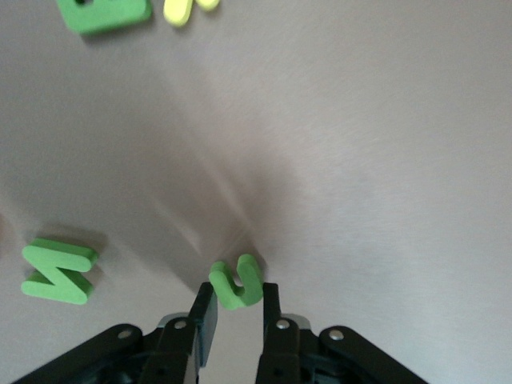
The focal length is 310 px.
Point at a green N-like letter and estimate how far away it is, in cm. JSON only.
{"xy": [59, 263], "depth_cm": 14.7}
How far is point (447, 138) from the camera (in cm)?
14.5
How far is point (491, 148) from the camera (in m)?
0.147
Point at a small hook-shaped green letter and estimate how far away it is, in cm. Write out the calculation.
Position in the image: (234, 296)
Edges: (214, 288), (262, 276)
Size in pixels = √((262 - 214)² + (288 - 276)²) = 49 px
True size ≈ 2.4 cm
Depth = focal length · true size / size in pixels = 310 · 2.4 / 49 = 15.2 cm
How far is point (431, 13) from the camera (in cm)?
12.6
